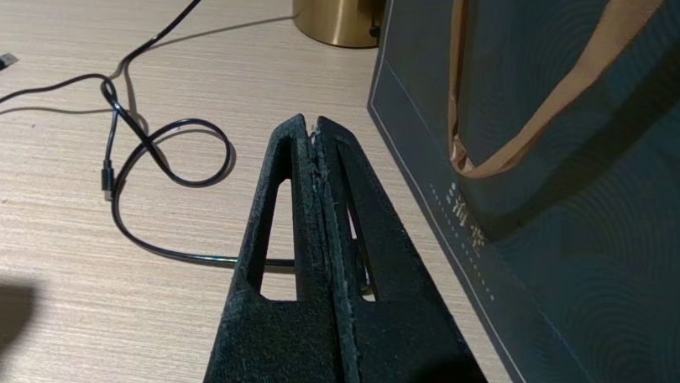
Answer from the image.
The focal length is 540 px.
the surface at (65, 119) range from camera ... 16.2 inches.
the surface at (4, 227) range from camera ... 13.2 inches.
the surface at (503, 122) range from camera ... 10.8 inches.
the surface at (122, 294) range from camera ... 12.3 inches.
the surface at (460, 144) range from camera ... 11.1 inches.
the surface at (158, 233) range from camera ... 13.7 inches.
